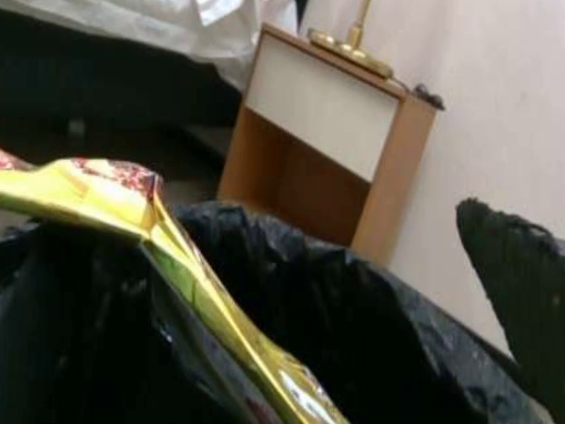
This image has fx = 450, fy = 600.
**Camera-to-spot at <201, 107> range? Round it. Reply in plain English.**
117 cm from the camera.

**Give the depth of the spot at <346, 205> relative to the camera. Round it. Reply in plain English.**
Roughly 133 cm.

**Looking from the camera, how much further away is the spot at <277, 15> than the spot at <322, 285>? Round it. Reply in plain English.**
The gap is 112 cm.

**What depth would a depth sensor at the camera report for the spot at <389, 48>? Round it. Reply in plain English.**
Depth: 138 cm.

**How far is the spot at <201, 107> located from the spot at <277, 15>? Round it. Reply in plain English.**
Looks like 37 cm.

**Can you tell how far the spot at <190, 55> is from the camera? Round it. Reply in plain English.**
Roughly 99 cm.

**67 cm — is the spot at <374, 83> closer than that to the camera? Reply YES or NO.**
NO

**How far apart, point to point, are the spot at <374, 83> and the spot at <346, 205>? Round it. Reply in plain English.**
It's about 40 cm.

